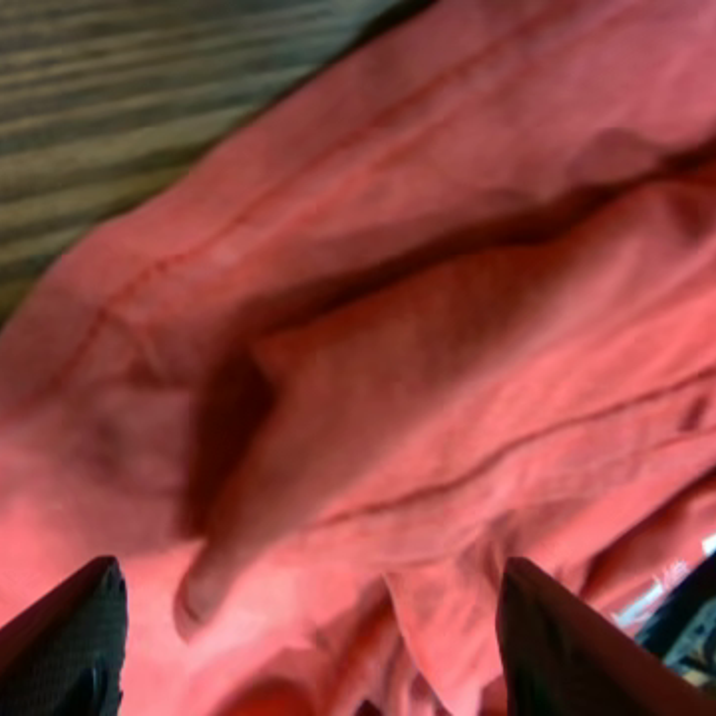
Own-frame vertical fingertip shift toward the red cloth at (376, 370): Up.
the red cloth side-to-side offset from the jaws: Right by 0.4 in.
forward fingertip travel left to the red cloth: 0.8 in.
